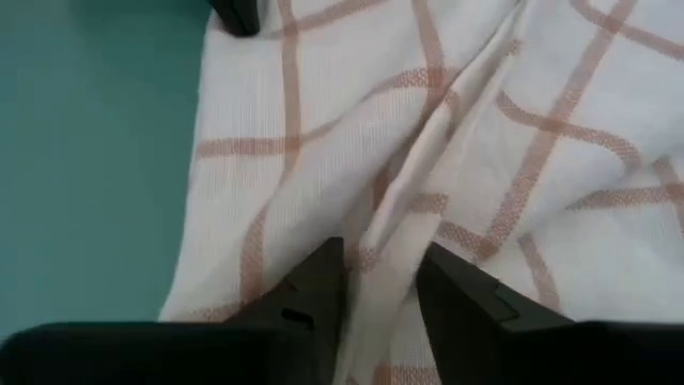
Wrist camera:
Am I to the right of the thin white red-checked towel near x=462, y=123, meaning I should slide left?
No.
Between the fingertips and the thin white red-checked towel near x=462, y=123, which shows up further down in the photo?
The fingertips.
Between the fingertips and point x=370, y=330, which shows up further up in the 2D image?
The fingertips.
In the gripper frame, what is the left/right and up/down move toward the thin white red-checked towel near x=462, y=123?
Right 0.027 meters / up 0.037 meters.
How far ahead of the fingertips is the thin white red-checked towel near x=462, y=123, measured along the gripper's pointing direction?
About 0.019 meters.
